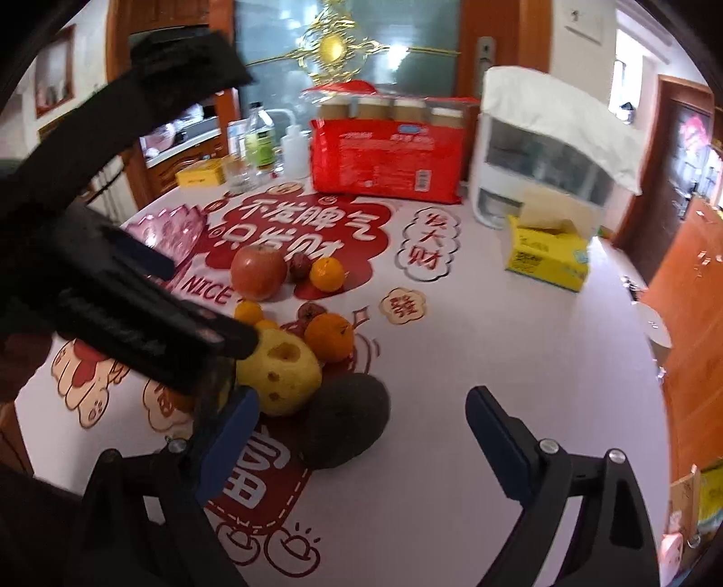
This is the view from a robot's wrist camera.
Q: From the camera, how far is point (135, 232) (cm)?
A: 34.7 centimeters
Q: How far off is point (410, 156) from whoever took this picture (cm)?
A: 43.0 centimeters
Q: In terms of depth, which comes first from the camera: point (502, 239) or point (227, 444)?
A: point (227, 444)
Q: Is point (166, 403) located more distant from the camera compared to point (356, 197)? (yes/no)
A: no
